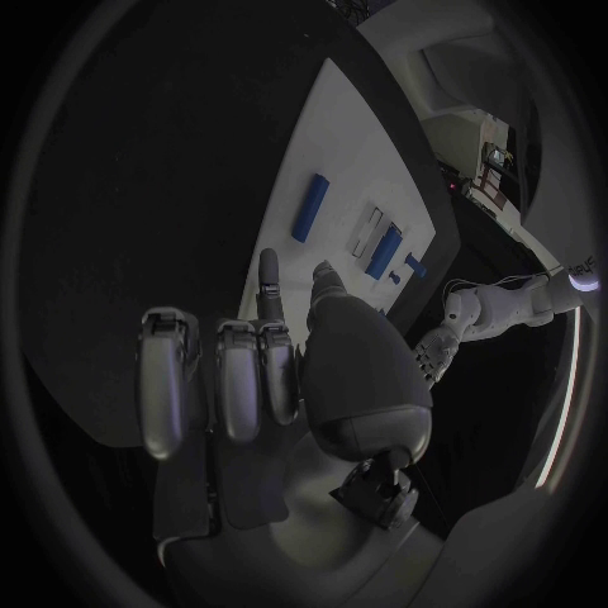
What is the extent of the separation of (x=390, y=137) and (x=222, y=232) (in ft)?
0.65

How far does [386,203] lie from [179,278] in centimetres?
25.1

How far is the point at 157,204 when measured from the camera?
94mm

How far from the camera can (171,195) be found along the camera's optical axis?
97mm

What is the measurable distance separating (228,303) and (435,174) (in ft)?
1.19

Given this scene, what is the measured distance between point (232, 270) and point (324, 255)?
4.15 inches

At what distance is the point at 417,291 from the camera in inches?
18.57

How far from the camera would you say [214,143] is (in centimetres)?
9.3

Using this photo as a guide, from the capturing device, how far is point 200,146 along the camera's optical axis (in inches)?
3.51

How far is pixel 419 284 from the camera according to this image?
447mm

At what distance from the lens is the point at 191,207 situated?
0.360ft

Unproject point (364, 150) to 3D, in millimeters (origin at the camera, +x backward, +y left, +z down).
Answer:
(-141, -66, -126)

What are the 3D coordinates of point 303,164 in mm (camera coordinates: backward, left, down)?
(-127, -3, -95)

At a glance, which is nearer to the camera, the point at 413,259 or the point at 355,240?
the point at 355,240

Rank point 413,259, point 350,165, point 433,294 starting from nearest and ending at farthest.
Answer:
point 350,165 < point 413,259 < point 433,294

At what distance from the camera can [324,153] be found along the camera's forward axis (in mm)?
129

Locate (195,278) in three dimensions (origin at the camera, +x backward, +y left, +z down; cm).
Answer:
(-14.2, 9.9, -1.9)

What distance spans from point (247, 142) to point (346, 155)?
93 mm

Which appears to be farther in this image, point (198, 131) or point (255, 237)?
point (255, 237)

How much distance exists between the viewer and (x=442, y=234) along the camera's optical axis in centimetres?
35.4

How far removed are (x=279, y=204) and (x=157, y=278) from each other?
0.406ft

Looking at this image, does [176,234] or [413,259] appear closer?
[176,234]

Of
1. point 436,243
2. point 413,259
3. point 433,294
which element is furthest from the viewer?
point 433,294
